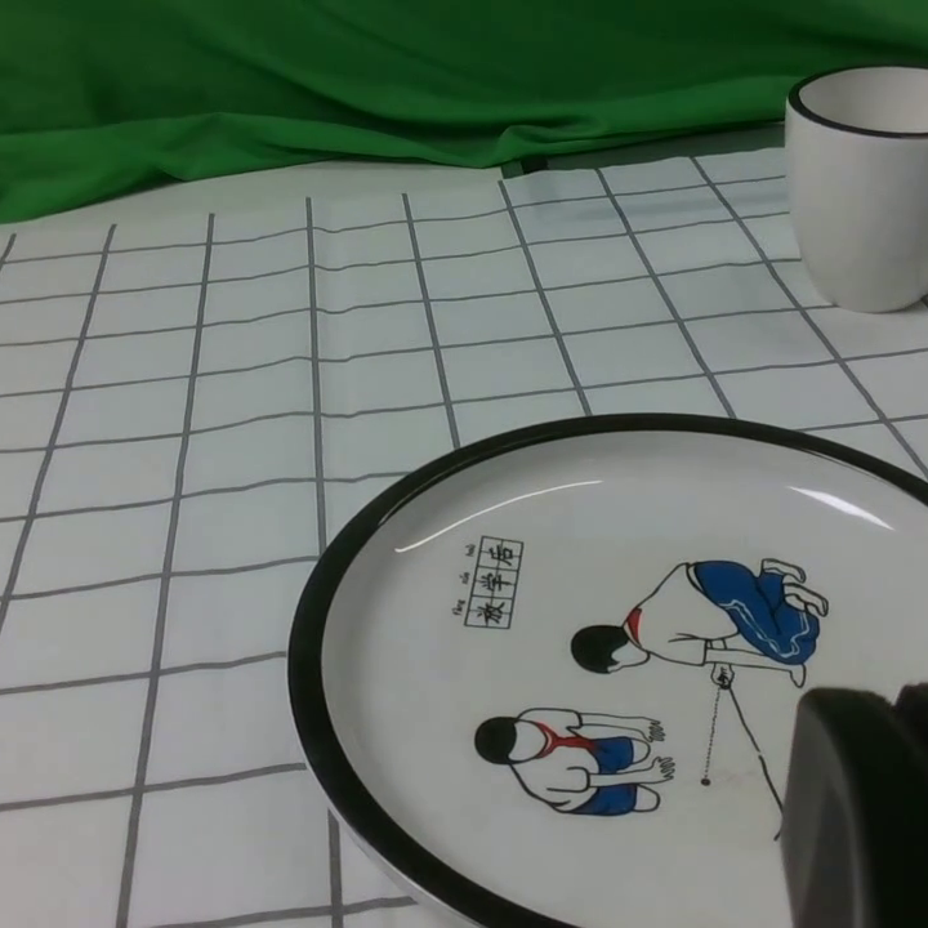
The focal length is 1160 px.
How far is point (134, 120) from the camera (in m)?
0.606
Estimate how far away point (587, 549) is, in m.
0.335
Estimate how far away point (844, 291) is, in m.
0.445
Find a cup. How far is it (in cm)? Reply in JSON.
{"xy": [878, 163], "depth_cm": 39.8}
